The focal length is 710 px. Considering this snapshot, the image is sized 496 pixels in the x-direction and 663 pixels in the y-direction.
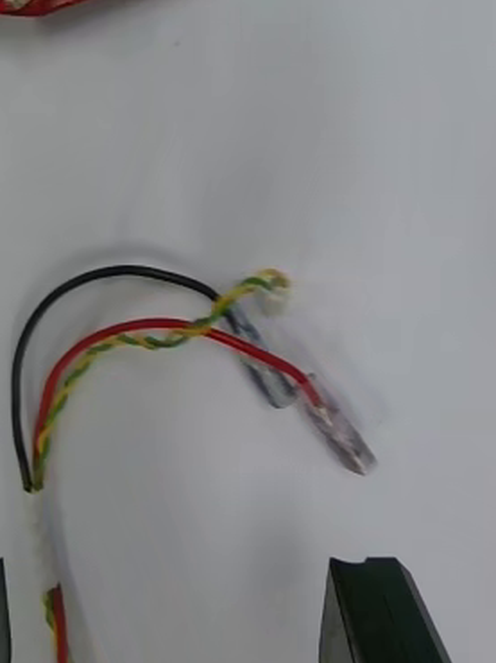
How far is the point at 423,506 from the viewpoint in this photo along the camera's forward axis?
0.507 ft

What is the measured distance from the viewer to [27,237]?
0.132 m

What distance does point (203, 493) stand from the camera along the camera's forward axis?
0.502ft

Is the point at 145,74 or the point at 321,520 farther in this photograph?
the point at 321,520

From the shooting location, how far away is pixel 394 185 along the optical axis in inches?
5.09

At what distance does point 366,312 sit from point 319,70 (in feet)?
0.151

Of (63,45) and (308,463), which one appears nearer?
(63,45)

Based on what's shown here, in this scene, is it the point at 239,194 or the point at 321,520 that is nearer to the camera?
the point at 239,194

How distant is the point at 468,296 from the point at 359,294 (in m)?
0.020

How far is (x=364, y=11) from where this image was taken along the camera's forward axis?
11.8 cm

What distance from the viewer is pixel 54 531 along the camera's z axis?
157mm

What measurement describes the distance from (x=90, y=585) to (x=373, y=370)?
79 millimetres

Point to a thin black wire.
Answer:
(51, 298)

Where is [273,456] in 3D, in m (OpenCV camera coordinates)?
(0.005, 0.025, 0.150)

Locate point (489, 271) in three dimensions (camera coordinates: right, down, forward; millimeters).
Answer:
(44, -12, 136)

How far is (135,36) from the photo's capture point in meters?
0.118

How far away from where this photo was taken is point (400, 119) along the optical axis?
12.5 centimetres

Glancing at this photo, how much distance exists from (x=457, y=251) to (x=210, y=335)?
0.159 feet
